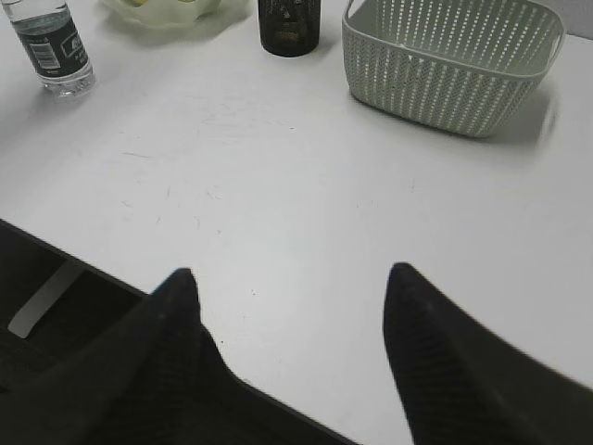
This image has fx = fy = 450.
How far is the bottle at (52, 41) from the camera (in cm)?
46.7
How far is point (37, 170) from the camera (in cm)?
45.5
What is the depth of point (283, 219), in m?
0.415
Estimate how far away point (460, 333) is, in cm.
8.5
